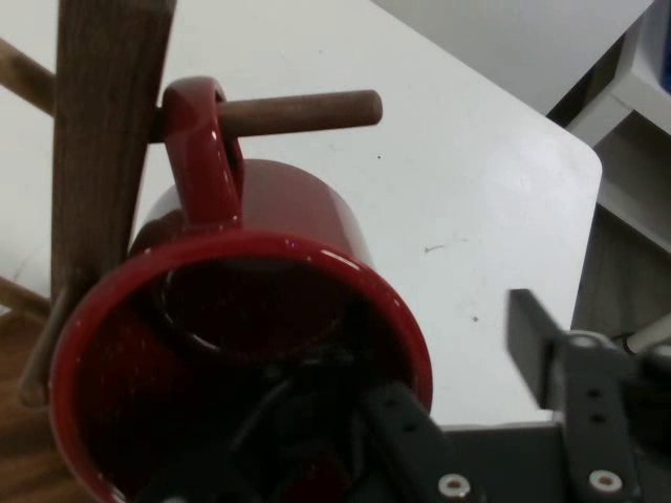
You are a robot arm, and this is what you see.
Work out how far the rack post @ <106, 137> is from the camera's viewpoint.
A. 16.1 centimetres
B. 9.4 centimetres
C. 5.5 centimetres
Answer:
A. 16.1 centimetres
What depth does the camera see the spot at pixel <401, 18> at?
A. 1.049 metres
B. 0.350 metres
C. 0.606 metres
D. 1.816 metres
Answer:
A. 1.049 metres
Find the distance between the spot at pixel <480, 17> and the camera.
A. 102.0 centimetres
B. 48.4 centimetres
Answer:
A. 102.0 centimetres
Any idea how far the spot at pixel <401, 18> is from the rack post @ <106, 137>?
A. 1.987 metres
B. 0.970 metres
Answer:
B. 0.970 metres
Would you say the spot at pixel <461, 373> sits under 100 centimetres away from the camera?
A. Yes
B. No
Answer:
A. Yes
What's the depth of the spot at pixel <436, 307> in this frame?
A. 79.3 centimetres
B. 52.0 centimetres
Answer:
B. 52.0 centimetres
